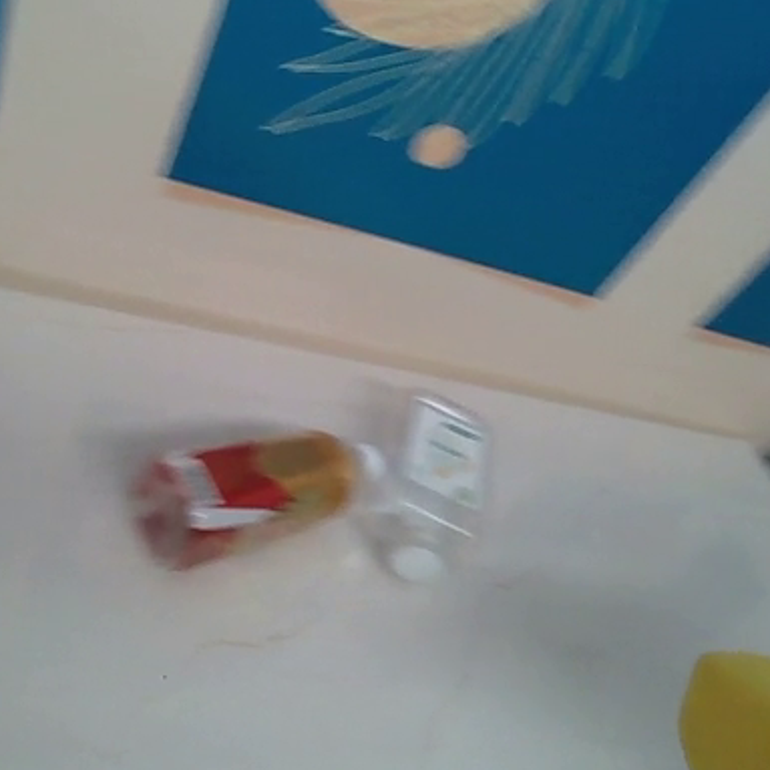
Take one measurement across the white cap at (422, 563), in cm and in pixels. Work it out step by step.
Real size ≈ 3.8 cm
Opposite edges: (389, 563), (443, 563)
Size in pixels = 443 − 389 = 54 px
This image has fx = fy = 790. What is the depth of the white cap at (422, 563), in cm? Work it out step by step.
Depth = focal length × real size / size in pixels = 790 × 3.8 / 54 = 55.6 cm
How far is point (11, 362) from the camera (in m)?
0.58
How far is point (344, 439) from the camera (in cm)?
65.7
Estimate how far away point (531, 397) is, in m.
0.81
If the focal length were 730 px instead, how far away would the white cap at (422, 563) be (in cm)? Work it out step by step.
Depth = focal length × real size / size in pixels = 730 × 3.8 / 54 = 51.4 cm
